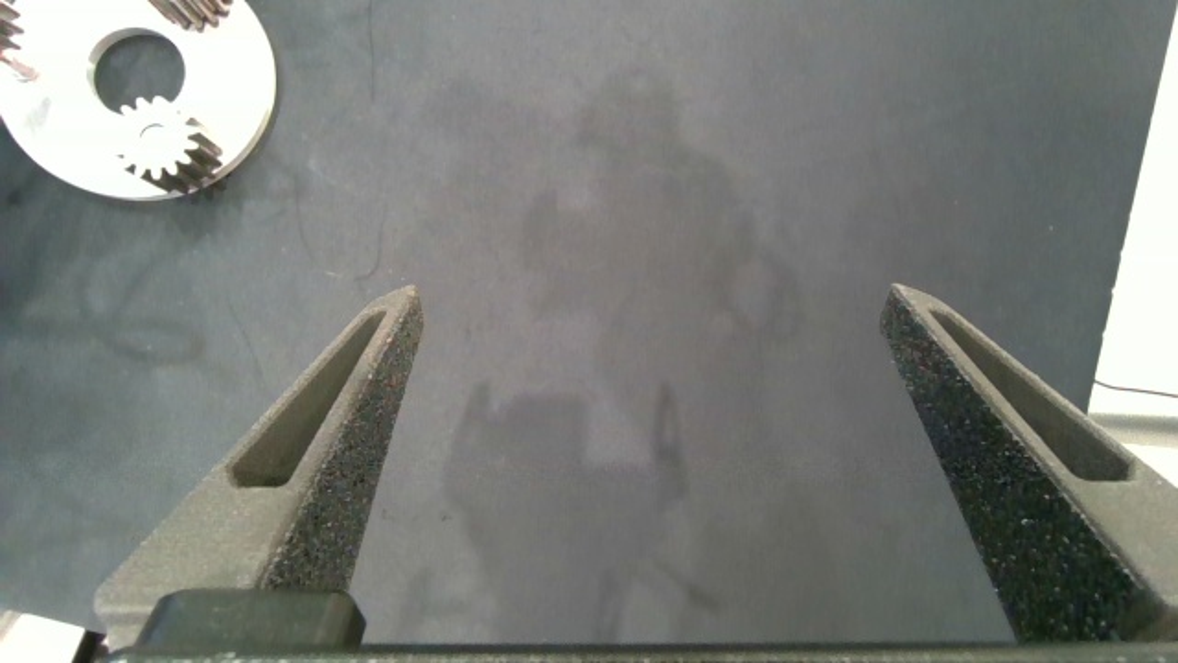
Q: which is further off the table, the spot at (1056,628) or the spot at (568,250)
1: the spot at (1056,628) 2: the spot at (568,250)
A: 1: the spot at (1056,628)
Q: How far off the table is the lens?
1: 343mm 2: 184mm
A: 1: 343mm
